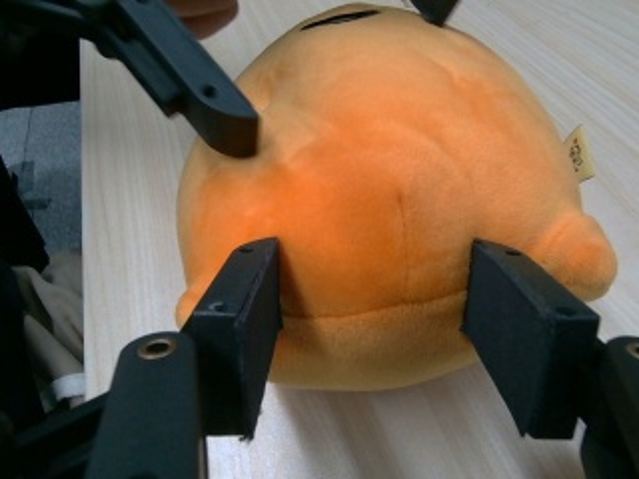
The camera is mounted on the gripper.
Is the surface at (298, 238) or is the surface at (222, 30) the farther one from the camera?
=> It would be the surface at (222, 30).
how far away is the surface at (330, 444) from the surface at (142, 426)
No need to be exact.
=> About 12 centimeters apart.
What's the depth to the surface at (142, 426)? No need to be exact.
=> About 5 centimeters.
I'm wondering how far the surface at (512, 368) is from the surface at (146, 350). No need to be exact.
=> 6 centimeters or so.
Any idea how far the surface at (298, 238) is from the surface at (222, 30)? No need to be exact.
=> Roughly 32 centimeters.
